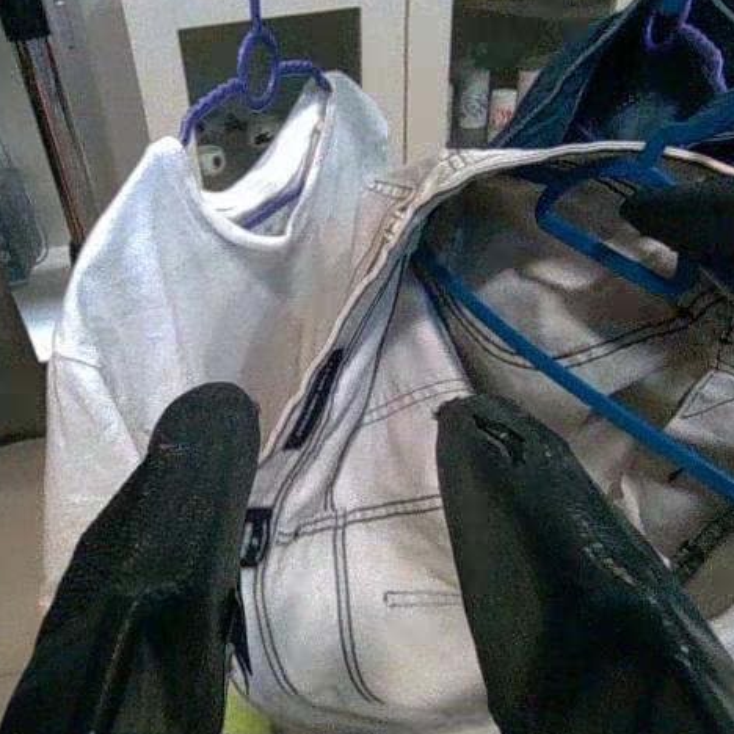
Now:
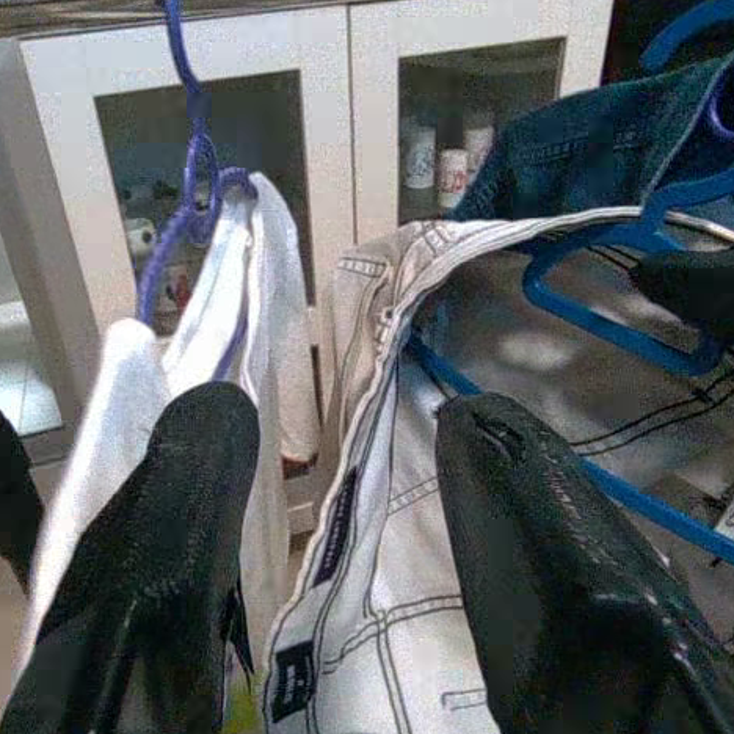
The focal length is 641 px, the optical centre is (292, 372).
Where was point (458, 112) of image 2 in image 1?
[514, 55]
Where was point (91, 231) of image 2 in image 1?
hidden
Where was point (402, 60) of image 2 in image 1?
[456, 1]
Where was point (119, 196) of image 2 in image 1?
[196, 127]
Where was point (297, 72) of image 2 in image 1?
[357, 10]
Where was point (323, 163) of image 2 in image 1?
[379, 97]
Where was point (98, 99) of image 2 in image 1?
[181, 33]
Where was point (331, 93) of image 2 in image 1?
[389, 31]
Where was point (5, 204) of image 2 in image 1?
[91, 138]
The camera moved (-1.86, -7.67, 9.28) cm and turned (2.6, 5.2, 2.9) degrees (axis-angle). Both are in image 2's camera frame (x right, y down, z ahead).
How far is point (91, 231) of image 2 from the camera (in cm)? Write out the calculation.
In image 1: hidden, so can't triangulate
Depth ≈ 73.9 cm
